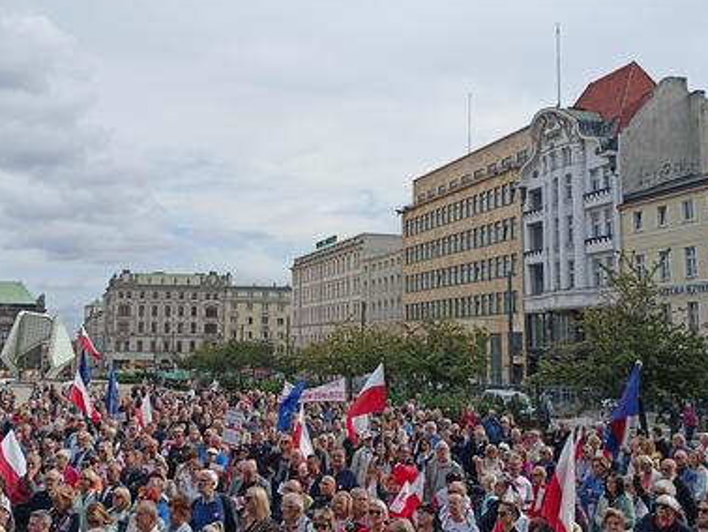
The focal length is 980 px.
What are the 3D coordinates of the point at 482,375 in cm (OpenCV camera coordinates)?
(808, 691, 6385)

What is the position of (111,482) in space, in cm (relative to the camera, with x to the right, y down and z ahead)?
(-317, 282, 1280)

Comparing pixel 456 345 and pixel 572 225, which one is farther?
pixel 572 225

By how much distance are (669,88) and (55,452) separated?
54519 millimetres

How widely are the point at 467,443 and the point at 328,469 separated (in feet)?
11.9

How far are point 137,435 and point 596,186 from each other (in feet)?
155

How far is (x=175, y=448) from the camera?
17.9 metres

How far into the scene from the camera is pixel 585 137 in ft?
205

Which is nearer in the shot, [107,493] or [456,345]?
[107,493]

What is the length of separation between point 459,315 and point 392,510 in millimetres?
68488

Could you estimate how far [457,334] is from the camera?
55007 mm

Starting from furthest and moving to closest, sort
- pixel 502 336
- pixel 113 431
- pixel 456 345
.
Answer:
pixel 502 336 > pixel 456 345 > pixel 113 431

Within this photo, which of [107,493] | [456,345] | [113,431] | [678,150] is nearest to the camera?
[107,493]

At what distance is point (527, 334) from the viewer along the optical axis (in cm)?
6808

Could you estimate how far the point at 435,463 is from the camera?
50.3 feet

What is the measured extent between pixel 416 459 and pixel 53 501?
9115mm

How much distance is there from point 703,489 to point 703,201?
40553mm

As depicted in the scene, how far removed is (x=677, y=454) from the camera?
16201 mm

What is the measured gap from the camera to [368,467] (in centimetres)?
1685

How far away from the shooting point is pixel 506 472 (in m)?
14.9

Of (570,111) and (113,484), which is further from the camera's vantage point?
(570,111)

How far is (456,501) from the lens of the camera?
1006 centimetres

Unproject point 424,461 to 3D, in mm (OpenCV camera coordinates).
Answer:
(1173, 3312, 17079)
